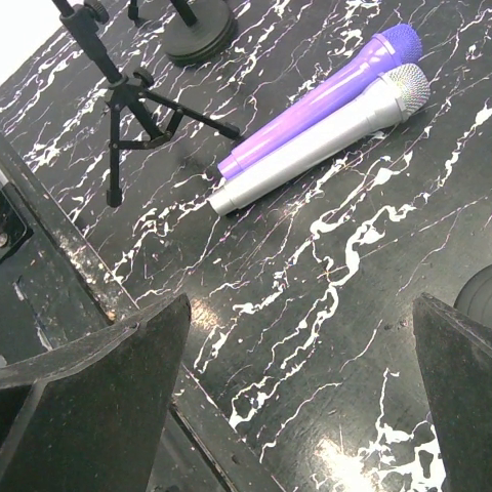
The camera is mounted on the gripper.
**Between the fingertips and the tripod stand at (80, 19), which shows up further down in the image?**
the fingertips

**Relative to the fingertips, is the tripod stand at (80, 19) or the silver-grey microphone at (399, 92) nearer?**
the silver-grey microphone

